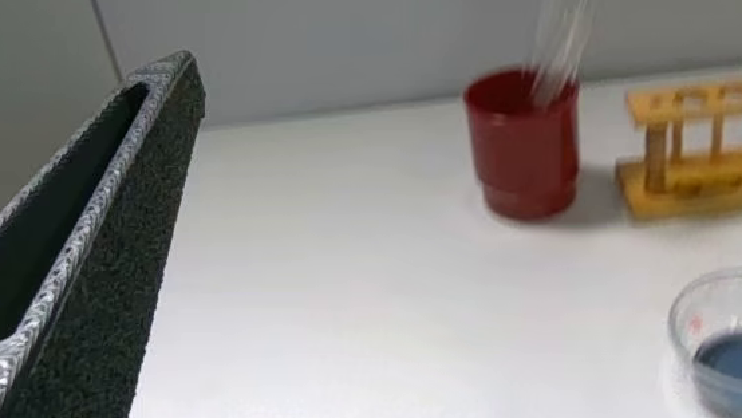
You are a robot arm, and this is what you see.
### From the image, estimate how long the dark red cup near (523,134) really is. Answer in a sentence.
In real life, the dark red cup near (523,134) is about 4.3 in long.

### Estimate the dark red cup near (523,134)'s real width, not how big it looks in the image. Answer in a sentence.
The width of the dark red cup near (523,134) is 2.9 in.

